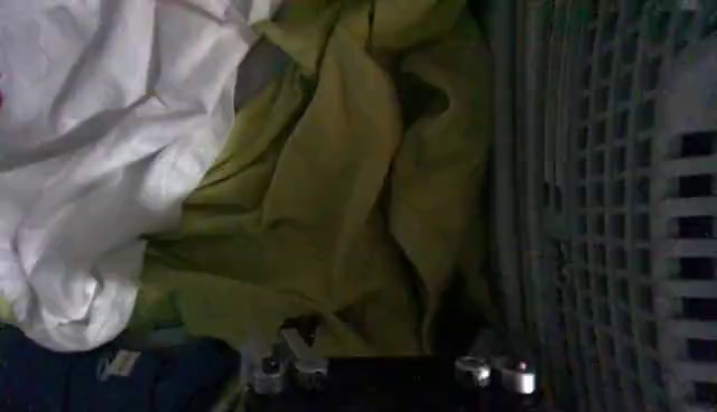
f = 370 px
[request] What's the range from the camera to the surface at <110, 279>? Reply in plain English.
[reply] Roughly 0.270m.
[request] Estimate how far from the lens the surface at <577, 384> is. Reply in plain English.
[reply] I'd say 0.157m.
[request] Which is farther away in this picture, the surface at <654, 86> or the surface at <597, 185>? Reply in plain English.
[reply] That would be the surface at <597, 185>.
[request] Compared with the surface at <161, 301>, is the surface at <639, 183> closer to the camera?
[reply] Yes
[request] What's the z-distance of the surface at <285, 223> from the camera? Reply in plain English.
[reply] Close to 0.273m.
